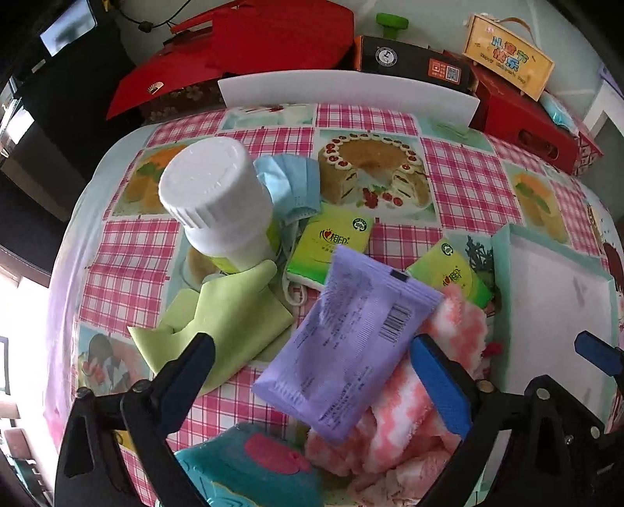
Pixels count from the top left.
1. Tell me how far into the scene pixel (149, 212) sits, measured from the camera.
8.3 inches
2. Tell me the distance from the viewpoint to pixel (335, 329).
4.8 inches
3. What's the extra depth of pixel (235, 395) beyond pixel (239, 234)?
1.2 inches
